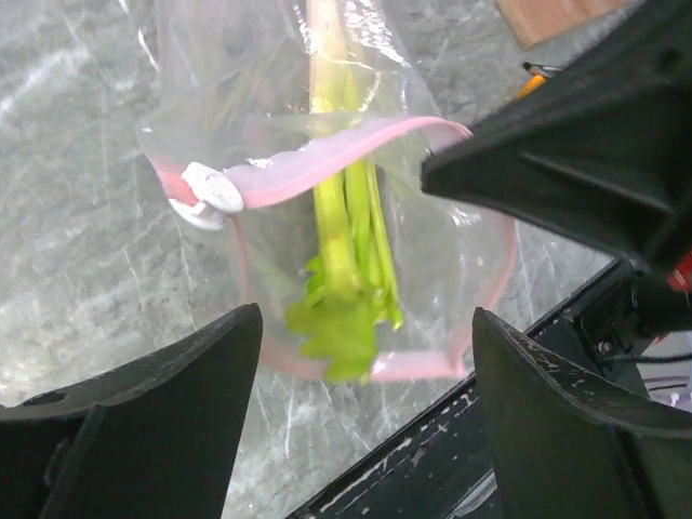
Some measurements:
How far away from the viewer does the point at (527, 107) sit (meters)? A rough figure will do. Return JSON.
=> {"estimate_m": 0.14}
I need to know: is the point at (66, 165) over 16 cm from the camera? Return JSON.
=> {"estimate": true}
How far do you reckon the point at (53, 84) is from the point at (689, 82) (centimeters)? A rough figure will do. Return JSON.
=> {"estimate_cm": 32}
